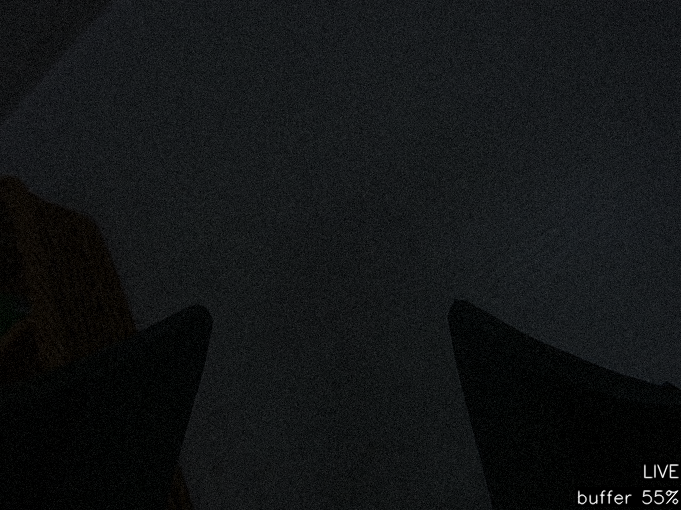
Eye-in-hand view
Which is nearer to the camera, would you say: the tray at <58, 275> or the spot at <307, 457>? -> spot at <307, 457>
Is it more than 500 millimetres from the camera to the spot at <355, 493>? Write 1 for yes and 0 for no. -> 0
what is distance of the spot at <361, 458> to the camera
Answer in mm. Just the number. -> 206
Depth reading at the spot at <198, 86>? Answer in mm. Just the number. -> 321
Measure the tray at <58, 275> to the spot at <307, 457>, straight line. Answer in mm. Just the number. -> 192
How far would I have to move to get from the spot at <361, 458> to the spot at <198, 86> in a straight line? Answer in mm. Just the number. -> 283
